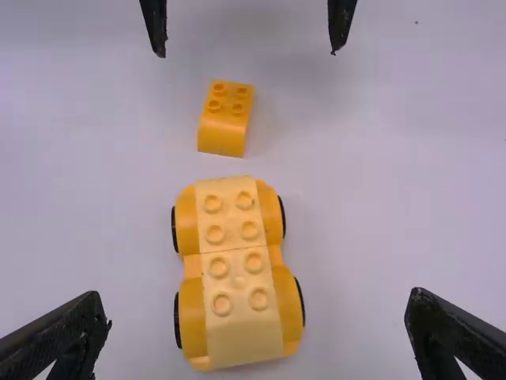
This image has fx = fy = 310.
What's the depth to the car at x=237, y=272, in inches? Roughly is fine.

6 in.

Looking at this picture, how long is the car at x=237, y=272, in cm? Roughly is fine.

9 cm.

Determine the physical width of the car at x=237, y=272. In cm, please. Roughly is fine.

5 cm.

